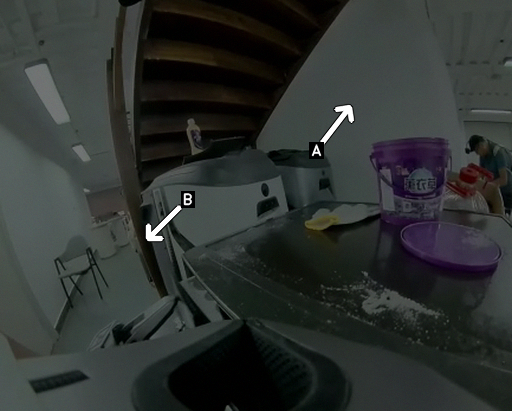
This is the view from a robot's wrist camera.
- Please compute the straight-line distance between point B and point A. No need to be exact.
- 195 cm
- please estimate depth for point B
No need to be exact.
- 143 cm
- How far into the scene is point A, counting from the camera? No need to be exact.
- 121 cm
